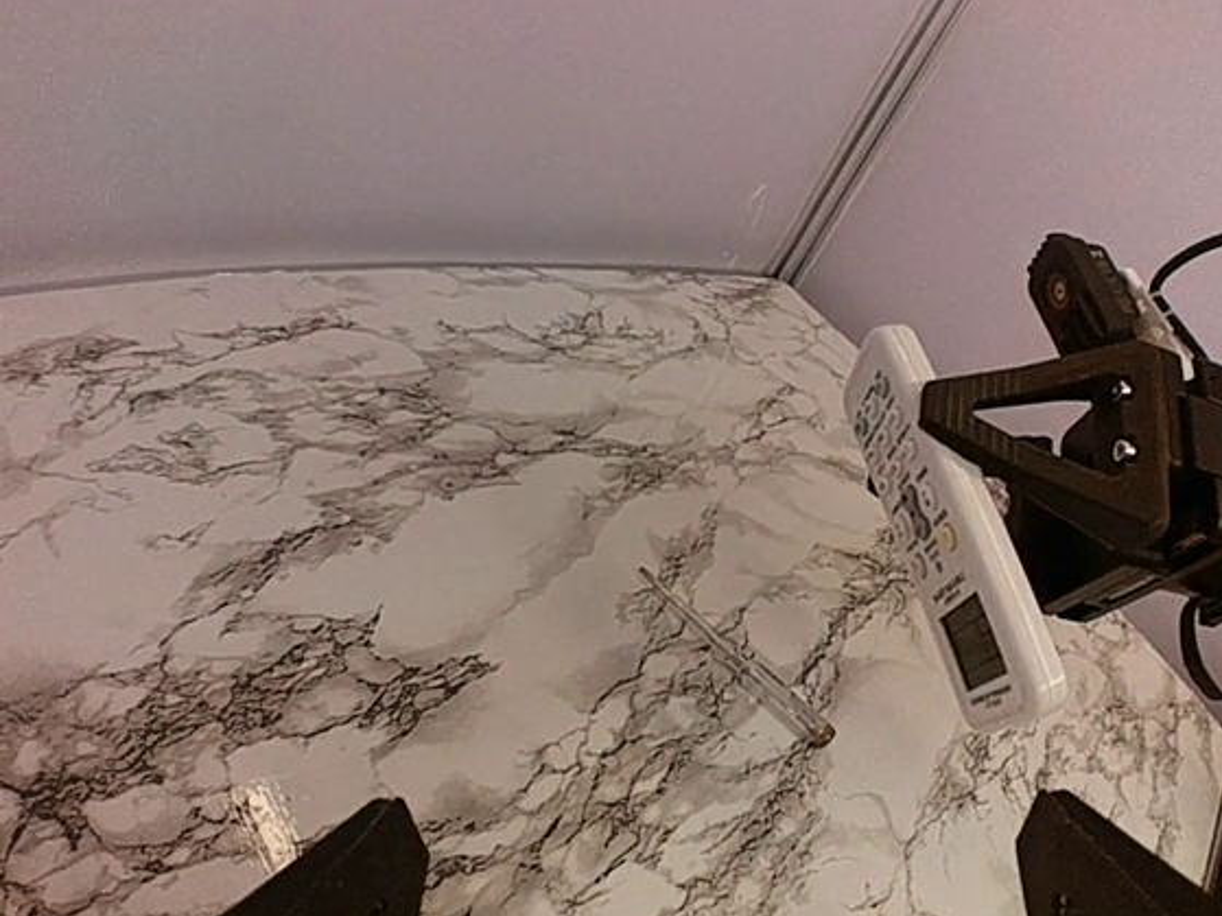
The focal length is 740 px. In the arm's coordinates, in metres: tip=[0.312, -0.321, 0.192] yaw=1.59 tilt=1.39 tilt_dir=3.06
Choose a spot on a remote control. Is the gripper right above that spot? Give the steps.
Remote control: at (969, 576)
Spot straight below the gripper: below the image
Error right in the image ≈ 0.086 m
Error up in the image ≈ 0.099 m
Image right, in the arm's axes = (cos(yaw), sin(yaw)) = (cos(1.59), sin(1.59)) = (-0.019, 1.000)
Image up, in the arm's axes = (-sin(yaw), cos(yaw)) = (-1.000, -0.019)
Move = error right · image right + error up · image up = 0.086 · (-0.019, 1.000) + 0.099 · (-1.000, -0.019) = (-0.101, 0.084) m
Goal = tip + move = (0.312, -0.321) + (-0.101, 0.084) = (0.211, -0.237) m
Length of the move = √((-0.101)² + 0.084²) = 0.131 m
Lined up (within 0.02 m)? 0.131 ≥ 0.02, so no
